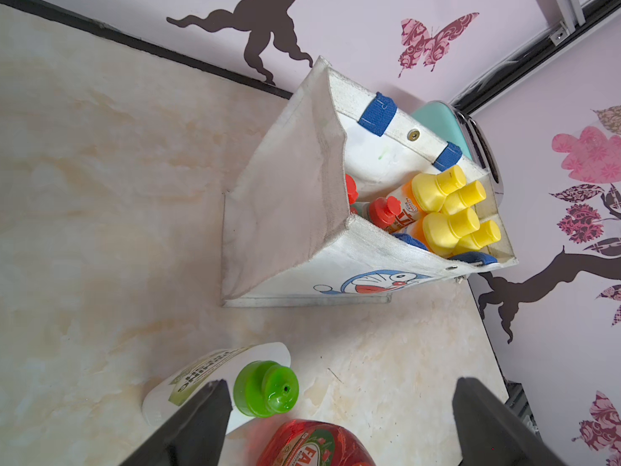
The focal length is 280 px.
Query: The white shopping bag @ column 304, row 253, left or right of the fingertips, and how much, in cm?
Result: Around 2.9 cm to the left.
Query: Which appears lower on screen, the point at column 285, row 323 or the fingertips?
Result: In the shot, the fingertips appear lower than the point at column 285, row 323.
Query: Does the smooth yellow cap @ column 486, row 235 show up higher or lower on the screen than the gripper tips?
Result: The smooth yellow cap @ column 486, row 235 is higher in the picture.
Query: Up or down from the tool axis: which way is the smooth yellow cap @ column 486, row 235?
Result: It's down.
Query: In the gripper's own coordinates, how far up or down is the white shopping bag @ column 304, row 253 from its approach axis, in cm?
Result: Go 3.1 cm down.
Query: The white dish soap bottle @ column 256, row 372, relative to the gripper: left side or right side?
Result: Left, judging by the image.
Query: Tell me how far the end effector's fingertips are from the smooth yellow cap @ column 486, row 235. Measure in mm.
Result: approx 330 mm
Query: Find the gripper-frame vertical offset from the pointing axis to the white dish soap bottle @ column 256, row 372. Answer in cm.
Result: It's 5.9 cm down.
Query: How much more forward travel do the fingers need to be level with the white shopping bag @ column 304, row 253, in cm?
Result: Close to 14.4 cm.
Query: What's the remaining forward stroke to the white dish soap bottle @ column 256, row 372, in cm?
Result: 5.7 cm more.
